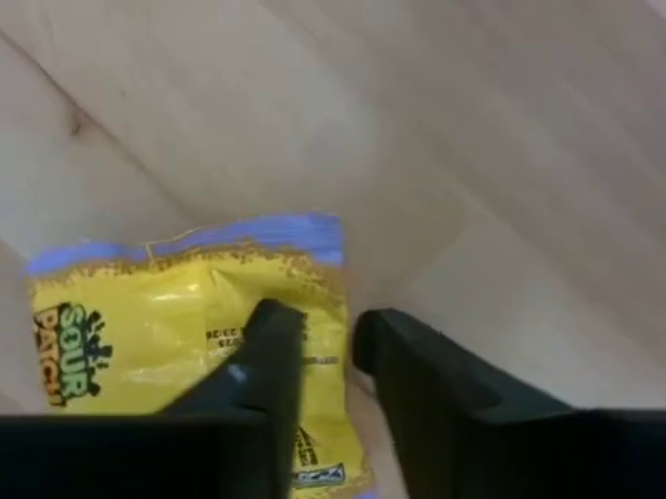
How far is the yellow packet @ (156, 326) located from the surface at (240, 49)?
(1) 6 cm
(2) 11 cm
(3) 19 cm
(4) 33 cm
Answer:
(1) 6 cm
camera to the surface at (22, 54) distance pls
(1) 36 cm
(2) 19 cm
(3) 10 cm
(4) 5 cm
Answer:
(3) 10 cm
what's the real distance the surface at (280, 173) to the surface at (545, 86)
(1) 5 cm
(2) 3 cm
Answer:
(1) 5 cm
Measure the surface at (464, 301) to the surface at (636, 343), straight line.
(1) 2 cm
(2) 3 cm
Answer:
(2) 3 cm
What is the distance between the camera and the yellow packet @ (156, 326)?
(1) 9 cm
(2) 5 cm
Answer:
(1) 9 cm
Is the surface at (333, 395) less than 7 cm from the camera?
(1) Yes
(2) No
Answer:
(2) No
